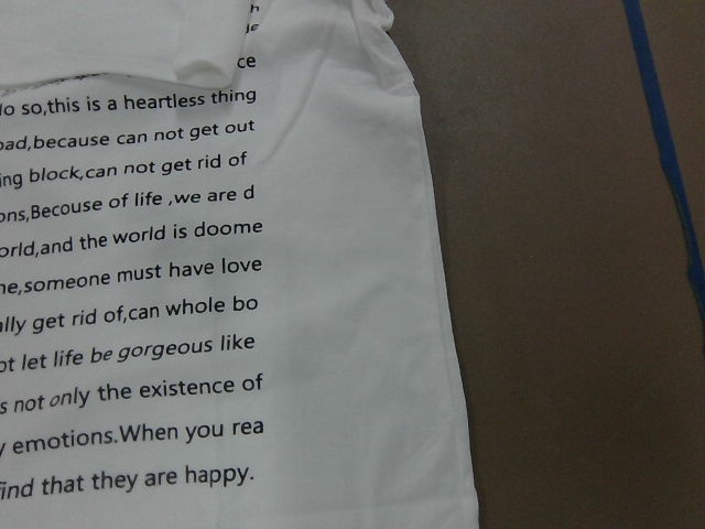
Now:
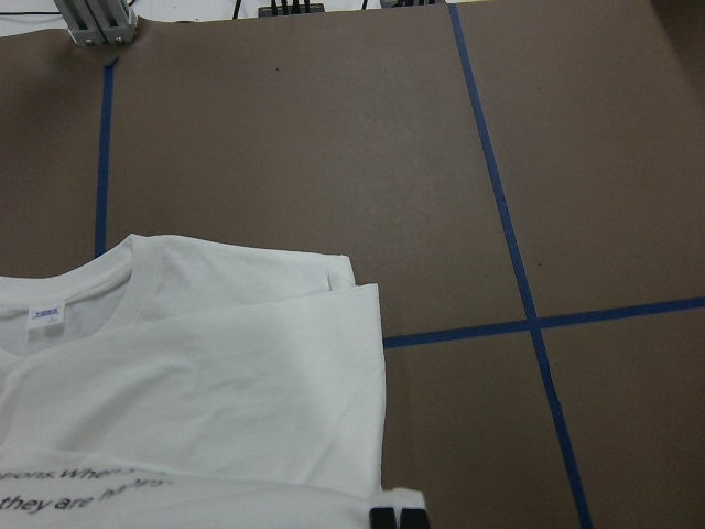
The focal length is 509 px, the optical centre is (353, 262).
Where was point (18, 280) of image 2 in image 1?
out of view
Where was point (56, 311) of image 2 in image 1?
out of view
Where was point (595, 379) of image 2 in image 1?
out of view
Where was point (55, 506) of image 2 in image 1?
out of view
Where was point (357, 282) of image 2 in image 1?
out of view
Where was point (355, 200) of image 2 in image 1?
out of view
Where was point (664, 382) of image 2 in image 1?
out of view
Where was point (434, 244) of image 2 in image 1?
out of view
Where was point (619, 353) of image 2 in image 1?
out of view
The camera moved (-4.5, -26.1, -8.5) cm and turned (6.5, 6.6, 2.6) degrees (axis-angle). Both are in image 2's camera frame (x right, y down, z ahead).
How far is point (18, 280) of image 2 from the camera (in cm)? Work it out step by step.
Match in image 1: out of view, so can't triangulate
Depth ≈ 46.7 cm
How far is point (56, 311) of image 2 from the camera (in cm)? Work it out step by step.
Match in image 1: out of view, so can't triangulate
Depth ≈ 45.5 cm
